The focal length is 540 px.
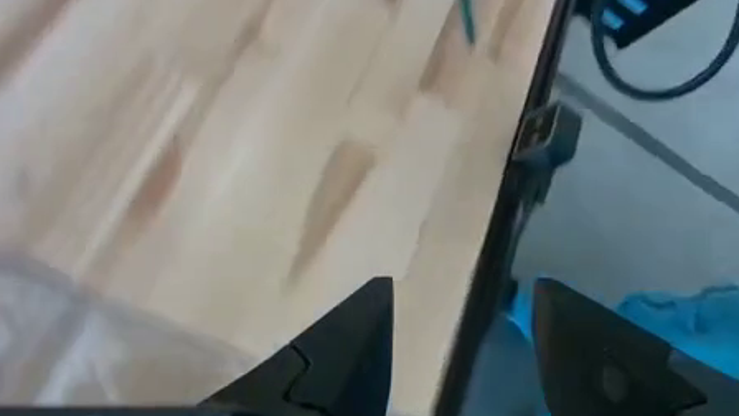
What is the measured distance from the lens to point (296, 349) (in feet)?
0.246

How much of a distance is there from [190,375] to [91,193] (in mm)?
119

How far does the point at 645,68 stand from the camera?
74.44 inches

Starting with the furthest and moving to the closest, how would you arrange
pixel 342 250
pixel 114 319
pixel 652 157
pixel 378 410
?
pixel 652 157 > pixel 342 250 > pixel 114 319 > pixel 378 410

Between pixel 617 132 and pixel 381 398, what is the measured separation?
193.5 centimetres

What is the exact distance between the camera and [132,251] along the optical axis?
32.3cm

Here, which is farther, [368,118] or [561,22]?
[561,22]

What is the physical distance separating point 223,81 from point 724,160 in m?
2.236

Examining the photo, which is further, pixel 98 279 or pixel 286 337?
pixel 286 337

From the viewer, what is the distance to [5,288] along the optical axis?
0.297 meters

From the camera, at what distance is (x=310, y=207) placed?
0.369 m

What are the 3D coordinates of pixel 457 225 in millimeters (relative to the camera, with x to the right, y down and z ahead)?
(69, 13, 408)

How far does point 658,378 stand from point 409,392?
316 mm

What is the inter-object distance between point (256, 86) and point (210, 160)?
64 millimetres

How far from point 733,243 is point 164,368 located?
85.64 inches

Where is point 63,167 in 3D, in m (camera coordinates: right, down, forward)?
(-0.173, -0.023, 0.321)

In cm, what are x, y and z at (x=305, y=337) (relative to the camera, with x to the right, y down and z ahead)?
(-0.9, 1.9, 7.9)

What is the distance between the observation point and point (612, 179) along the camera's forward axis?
1731mm

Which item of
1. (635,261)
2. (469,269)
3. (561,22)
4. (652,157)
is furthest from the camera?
(652,157)

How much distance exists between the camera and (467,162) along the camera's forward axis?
42.6 centimetres

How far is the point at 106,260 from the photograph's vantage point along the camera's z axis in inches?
12.47

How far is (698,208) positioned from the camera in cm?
186.4

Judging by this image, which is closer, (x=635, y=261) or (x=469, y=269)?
(x=469, y=269)
